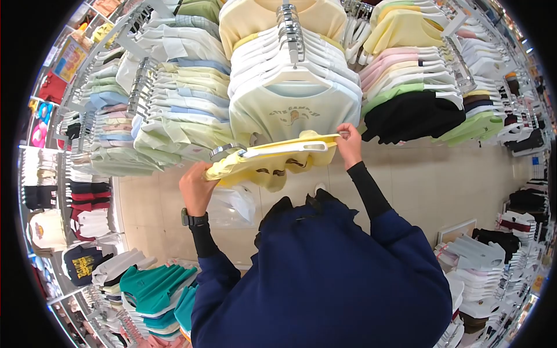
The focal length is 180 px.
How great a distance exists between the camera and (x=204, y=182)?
0.357 m

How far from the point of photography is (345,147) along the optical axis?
1.363ft

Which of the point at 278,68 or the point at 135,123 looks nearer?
the point at 278,68

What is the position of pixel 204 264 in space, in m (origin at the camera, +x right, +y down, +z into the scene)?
(-0.223, 0.217, 0.381)

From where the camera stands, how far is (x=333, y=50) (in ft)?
1.480

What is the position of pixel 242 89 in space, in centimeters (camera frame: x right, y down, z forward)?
(-14.1, -26.2, 45.4)

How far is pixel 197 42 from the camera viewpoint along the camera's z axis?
15.24 inches

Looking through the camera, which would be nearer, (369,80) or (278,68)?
(278,68)

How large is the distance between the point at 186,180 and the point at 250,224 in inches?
9.46

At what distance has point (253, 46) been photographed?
0.434m

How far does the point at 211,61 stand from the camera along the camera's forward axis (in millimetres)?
500

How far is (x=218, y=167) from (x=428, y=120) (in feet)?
2.540

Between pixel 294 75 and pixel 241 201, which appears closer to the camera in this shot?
pixel 294 75

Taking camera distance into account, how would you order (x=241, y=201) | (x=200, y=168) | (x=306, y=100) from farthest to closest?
(x=306, y=100) → (x=241, y=201) → (x=200, y=168)

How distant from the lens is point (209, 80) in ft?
1.635

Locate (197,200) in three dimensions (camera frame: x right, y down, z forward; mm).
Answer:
(-200, 42, 339)

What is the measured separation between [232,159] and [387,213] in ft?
1.283

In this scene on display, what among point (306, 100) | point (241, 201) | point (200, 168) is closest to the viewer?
point (200, 168)

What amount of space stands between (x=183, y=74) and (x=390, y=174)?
171.4cm

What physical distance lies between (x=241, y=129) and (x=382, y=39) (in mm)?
628

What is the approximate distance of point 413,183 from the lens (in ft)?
4.826

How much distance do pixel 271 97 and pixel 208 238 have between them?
0.431 m

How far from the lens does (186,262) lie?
3.888ft
